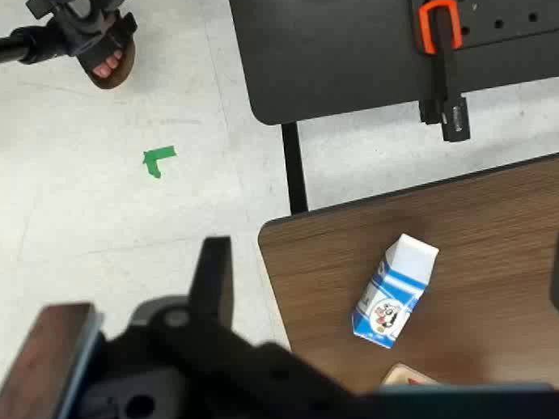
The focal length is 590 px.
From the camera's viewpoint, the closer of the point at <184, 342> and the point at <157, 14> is the point at <184, 342>.
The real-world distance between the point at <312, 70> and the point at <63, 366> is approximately 46.0 cm.
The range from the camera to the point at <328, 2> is 51.0 cm.
